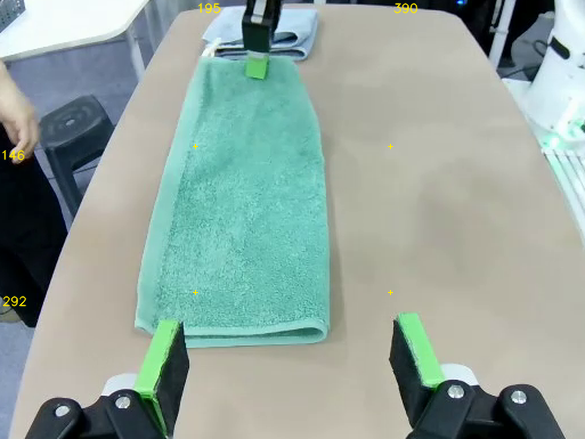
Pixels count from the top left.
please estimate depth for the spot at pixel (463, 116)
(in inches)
21.3
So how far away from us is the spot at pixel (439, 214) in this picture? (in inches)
17.0
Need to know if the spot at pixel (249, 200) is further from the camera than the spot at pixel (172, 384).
Yes.
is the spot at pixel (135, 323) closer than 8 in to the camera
No.
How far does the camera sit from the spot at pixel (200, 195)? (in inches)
17.6
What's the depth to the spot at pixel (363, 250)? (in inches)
16.0
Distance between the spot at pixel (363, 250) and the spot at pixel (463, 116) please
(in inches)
11.0
